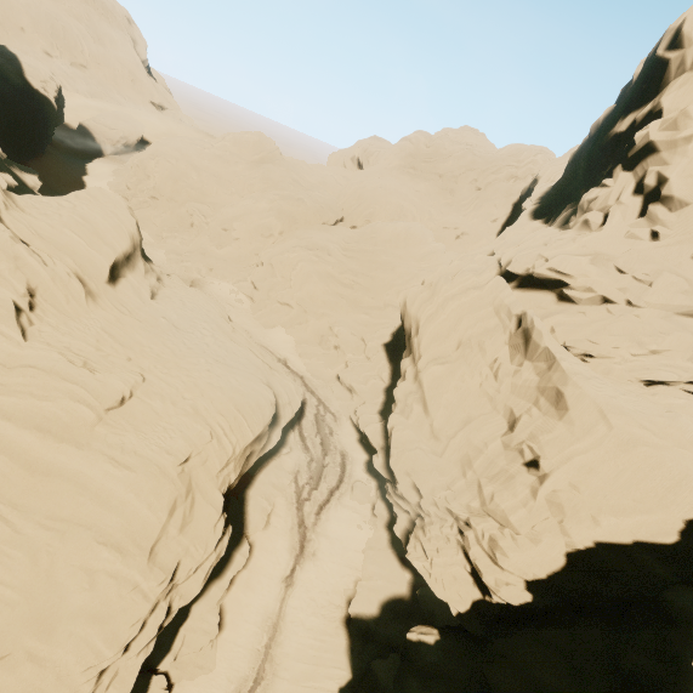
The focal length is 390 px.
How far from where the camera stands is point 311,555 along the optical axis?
25838 millimetres

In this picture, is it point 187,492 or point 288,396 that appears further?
point 288,396

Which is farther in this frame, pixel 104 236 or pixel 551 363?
pixel 104 236

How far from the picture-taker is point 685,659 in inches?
449

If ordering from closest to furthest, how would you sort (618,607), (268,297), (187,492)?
1. (618,607)
2. (187,492)
3. (268,297)

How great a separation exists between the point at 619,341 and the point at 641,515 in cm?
827

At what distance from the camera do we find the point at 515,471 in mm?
17723

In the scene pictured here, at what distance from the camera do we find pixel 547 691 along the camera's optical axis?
12.8 m

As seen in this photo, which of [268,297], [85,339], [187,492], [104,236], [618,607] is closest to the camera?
[618,607]

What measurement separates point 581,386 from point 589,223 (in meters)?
9.85

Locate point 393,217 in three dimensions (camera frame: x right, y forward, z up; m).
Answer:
(6.08, 49.53, 16.57)

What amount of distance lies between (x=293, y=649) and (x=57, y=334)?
20.8 metres

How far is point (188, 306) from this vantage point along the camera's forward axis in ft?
89.7

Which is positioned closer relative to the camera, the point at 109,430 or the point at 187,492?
the point at 109,430

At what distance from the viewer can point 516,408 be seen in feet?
63.1

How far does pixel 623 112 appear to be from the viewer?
64.2 ft

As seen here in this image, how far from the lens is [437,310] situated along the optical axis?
23.2 m

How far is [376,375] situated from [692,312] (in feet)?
69.5

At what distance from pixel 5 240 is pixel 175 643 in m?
21.3

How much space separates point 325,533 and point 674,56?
3163 centimetres

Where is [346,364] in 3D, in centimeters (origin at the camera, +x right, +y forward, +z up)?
(0, 3708, -169)

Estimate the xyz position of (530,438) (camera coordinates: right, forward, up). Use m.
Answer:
(8.22, 17.44, -4.09)

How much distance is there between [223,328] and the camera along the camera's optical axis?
2770 cm
